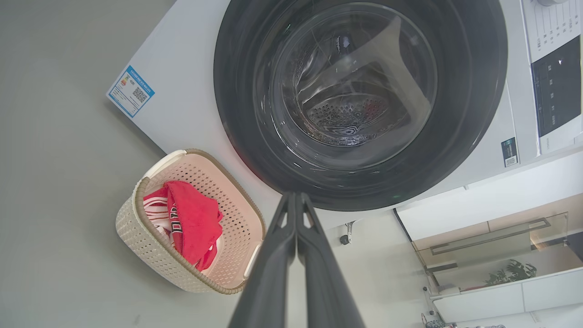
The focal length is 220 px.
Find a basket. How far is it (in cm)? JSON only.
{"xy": [189, 165], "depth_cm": 48.0}
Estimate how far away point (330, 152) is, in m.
0.474
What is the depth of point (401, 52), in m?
0.354
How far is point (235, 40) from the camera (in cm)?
33.9
